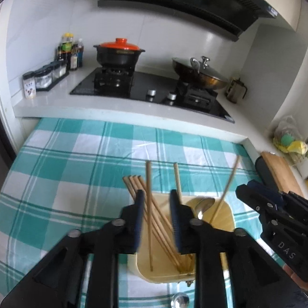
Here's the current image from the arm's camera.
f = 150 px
Depth reading at the metal spoon at column 203, row 204? Answer in meters. A rough figure will do.
approximately 0.22 m
What's the depth to the cream utensil holder at column 224, row 218? Answer in meters. A rough figure will do.
approximately 0.22 m
Depth estimate for the teal-checked tablecloth at column 66, row 166, please. Answer in meters. A rough figure will do.
approximately 0.34 m
From the teal-checked tablecloth at column 66, row 166, how far is the surface at column 159, row 203? Answer in meters. A rough figure will do.
approximately 0.28 m
Does the gap between the lens and the surface at column 167, row 164 exceed 0.9 m? (Y/N)
N
How far back from the lens is the surface at column 231, row 126? Answer in meters. A rough figure will do.
approximately 0.61 m
I'd like the distance from the camera to the surface at column 159, row 203. Answer in meters. A rough figure will do.
approximately 0.21 m
